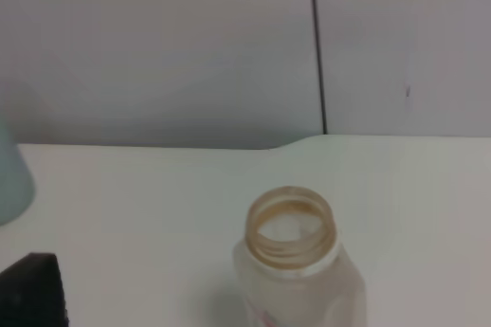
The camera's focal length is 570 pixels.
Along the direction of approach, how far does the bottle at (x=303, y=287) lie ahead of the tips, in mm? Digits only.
90
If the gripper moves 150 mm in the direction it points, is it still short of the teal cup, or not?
yes
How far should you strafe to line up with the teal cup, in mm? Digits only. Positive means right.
-232
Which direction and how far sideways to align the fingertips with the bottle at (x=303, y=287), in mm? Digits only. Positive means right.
5
